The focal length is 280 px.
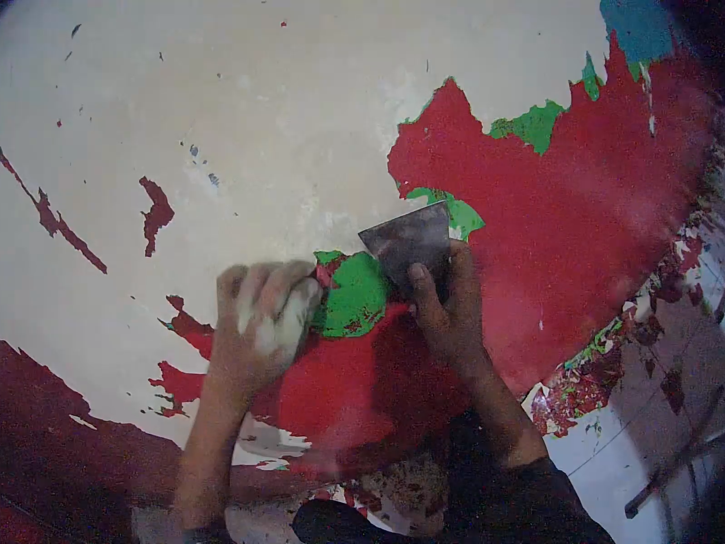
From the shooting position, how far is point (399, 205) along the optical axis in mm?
224

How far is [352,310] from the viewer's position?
11.01 inches

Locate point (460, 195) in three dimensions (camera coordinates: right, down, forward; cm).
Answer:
(8.9, -6.9, 23.5)

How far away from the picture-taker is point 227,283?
19.4cm

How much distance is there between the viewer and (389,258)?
240 millimetres

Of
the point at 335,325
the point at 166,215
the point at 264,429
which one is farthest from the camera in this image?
the point at 264,429

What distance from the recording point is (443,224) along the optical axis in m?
0.22

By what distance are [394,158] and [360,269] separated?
101mm

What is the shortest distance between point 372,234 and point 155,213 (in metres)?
0.17

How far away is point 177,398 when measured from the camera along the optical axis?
29.2 cm

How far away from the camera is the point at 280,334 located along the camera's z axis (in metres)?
0.19

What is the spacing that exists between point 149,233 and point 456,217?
0.27 meters

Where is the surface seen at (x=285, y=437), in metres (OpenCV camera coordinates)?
(-0.132, 0.296, 0.423)

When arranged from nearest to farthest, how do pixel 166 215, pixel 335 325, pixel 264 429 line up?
pixel 166 215, pixel 335 325, pixel 264 429

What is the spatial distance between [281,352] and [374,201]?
0.449 feet

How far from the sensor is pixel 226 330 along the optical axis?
0.20 metres

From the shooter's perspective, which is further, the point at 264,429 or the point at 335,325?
the point at 264,429

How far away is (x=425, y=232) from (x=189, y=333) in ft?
0.79

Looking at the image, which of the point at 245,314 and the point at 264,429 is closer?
the point at 245,314

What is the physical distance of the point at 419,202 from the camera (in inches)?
8.93

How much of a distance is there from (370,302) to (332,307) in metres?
0.04

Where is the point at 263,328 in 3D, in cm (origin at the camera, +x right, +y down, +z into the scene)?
(-7.1, 4.1, 18.8)
